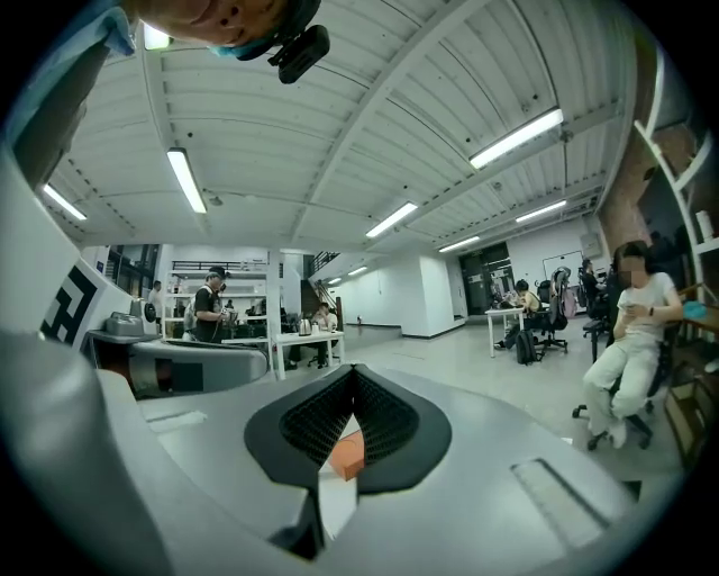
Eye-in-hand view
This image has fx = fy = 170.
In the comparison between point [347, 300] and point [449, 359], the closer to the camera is point [449, 359].
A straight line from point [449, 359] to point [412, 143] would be 3.24 m long.
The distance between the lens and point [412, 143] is 1.66 m.
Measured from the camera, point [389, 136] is 1.57 m away.
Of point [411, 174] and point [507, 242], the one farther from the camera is point [507, 242].
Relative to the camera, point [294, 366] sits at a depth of 2.92 m.
